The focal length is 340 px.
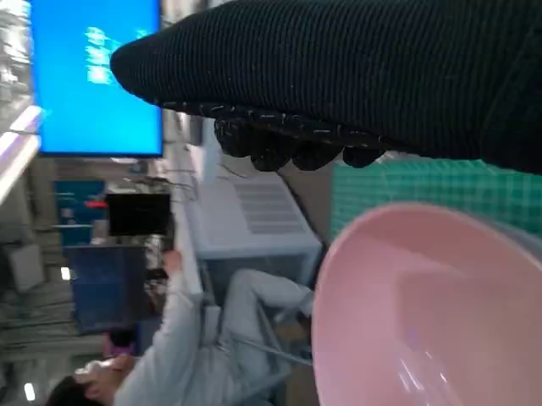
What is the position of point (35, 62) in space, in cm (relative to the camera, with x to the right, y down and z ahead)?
(-54.0, -32.3, 78.3)

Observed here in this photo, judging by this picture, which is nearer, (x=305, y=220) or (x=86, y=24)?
(x=86, y=24)

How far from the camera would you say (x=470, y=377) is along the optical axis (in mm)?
191

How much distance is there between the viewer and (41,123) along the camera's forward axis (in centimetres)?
78.8

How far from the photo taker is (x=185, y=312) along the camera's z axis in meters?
1.06

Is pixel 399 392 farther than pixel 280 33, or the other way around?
pixel 399 392

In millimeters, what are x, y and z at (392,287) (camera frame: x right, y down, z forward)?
(80, 56, 221)

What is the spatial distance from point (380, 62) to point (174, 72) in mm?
47

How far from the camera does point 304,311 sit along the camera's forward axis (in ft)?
4.50

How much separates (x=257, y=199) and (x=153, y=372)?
35.71 inches

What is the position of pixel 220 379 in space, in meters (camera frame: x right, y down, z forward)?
(-0.157, 0.566, 1.079)

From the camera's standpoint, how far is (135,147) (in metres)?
0.86

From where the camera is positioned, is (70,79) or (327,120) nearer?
(327,120)

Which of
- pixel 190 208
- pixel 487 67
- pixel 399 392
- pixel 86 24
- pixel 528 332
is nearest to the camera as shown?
pixel 487 67

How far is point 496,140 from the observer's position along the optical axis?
5.5 cm

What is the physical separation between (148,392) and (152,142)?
0.69 meters

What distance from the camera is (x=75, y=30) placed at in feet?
2.63

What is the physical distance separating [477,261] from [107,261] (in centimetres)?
131.4

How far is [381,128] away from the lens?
0.07 meters

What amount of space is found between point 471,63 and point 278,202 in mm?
1651

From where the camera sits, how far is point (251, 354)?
3.800ft

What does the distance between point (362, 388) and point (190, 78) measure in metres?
0.23

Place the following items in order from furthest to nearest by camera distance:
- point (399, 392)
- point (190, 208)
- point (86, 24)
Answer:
point (190, 208) → point (86, 24) → point (399, 392)
